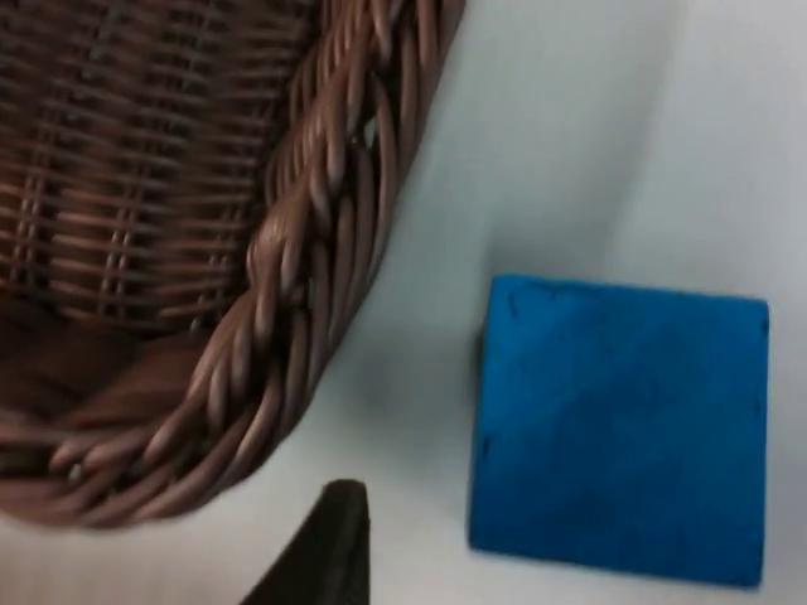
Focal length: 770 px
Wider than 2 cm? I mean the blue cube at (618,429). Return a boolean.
true
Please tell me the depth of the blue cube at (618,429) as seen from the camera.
Roughly 5.3 in.
